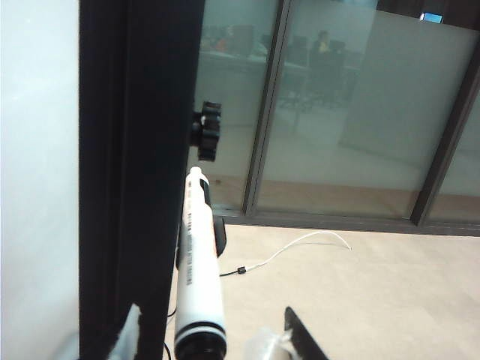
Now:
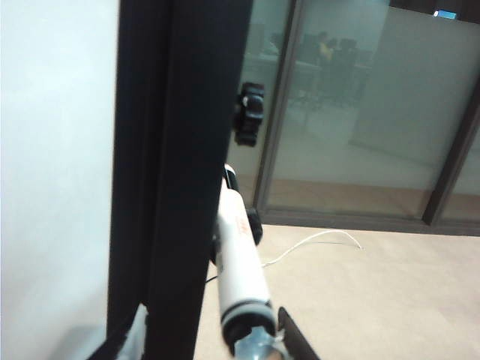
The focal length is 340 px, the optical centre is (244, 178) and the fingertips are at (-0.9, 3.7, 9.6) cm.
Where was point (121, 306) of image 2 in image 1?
[92, 314]
